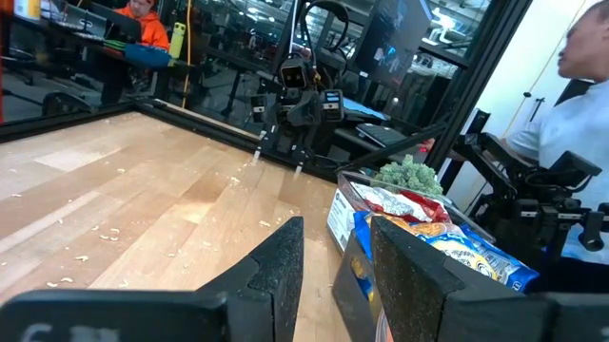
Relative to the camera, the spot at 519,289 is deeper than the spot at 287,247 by 247 millimeters.
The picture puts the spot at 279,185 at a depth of 639 millimeters.
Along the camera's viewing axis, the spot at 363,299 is 322 millimeters out.
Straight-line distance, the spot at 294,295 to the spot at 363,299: 266 millimeters.
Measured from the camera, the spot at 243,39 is 3329 millimeters away.
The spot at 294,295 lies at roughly 83 millimeters from the camera.
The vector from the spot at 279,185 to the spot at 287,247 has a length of 563 millimeters.
